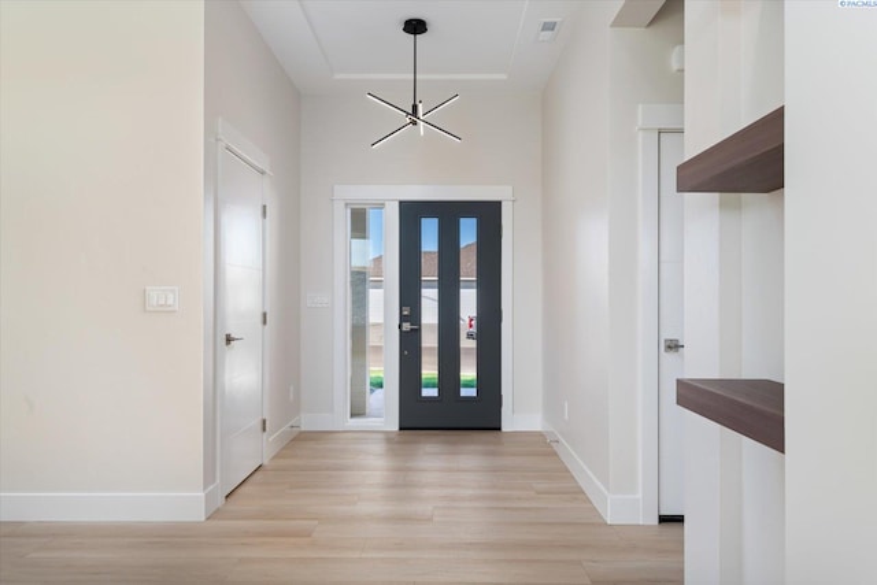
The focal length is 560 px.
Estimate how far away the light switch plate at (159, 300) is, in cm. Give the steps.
Opposite edges: (144, 299), (178, 299)
Physical span ≈ 17.9 cm
Span in pixels = 178 − 144 = 34 px
Distance = focal length × physical span ÷ span in pixels = 560 × 17.9 ÷ 34 = 294.8 cm
